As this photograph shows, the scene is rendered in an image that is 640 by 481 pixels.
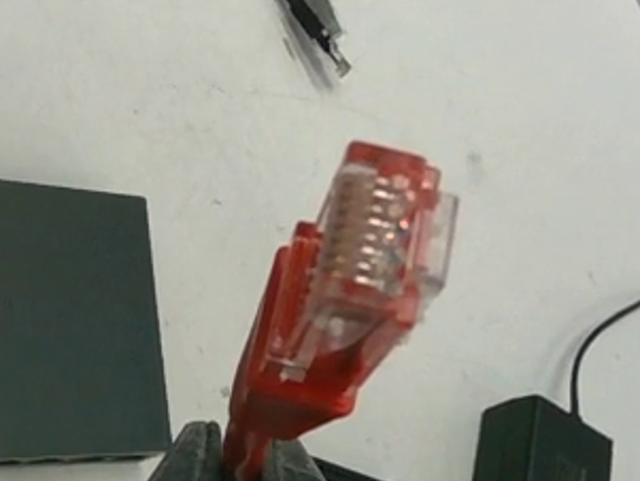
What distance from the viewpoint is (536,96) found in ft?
1.94

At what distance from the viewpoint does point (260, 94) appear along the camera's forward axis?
0.45 m

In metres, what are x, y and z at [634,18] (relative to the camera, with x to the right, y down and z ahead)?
(0.226, -0.158, 0.699)

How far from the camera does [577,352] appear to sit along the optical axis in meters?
0.53

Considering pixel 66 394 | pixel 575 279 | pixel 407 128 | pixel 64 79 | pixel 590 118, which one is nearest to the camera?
pixel 66 394

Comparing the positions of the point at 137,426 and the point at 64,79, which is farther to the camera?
the point at 64,79

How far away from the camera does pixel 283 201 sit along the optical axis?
43.4 centimetres

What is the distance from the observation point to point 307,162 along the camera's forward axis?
45.1 cm

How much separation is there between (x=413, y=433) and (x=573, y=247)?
0.19 meters

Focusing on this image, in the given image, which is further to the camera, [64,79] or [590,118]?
[590,118]

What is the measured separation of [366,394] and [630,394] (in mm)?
202

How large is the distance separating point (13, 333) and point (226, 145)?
0.501 ft

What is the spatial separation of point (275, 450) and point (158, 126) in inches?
11.82

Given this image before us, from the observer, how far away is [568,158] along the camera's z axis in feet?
1.93

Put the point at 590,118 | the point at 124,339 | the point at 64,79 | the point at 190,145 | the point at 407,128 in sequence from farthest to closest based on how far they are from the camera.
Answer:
1. the point at 590,118
2. the point at 407,128
3. the point at 190,145
4. the point at 64,79
5. the point at 124,339

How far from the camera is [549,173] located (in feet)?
1.87

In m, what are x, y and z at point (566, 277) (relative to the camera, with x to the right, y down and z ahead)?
(0.142, 0.023, 0.545)

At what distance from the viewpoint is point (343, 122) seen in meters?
0.48

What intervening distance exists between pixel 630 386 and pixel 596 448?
0.357 feet

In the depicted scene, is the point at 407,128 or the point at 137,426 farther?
the point at 407,128

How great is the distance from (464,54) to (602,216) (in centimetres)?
13.3

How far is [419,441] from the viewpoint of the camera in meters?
0.43

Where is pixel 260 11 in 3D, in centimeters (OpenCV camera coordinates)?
(-3.0, -11.2, 46.9)
